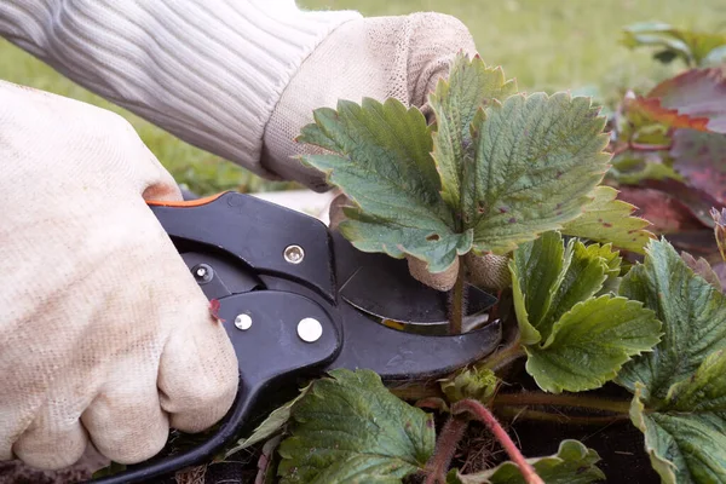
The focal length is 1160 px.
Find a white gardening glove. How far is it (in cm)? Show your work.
Position in the image: (361, 76)
Endpoints: (300, 180), (421, 13)
Size in the image = √((421 - 300)² + (180 - 13)²) = 206 px
Real size ≈ 9.3 cm
Depth = focal length · real size / size in the image = 1160 · 9.3 / 206 = 52.4 cm
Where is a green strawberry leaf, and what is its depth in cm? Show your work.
Position in the image: (460, 166)
Endpoints: (307, 163), (608, 154)
Size in the image = √((608 - 307)² + (163 - 154)²) = 301 px
Real size ≈ 10.9 cm
Depth = focal length · real size / size in the image = 1160 · 10.9 / 301 = 42.0 cm
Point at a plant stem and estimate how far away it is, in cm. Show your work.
Position in the image: (560, 402)
Endpoints: (494, 398), (629, 405)
Size in the image = √((629 - 494)² + (405 - 398)²) = 135 px
Real size ≈ 5.2 cm
Depth = focal length · real size / size in the image = 1160 · 5.2 / 135 = 44.7 cm
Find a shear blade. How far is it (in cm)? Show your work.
Position in the image: (396, 288)
Endpoints: (338, 269), (480, 312)
Size in the image = √((480 - 338)² + (312 - 269)²) = 148 px
Real size ≈ 5.8 cm
Depth = focal length · real size / size in the image = 1160 · 5.8 / 148 = 45.5 cm
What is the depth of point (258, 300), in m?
0.448
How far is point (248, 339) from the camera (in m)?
0.442
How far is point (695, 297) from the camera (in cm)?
43.0
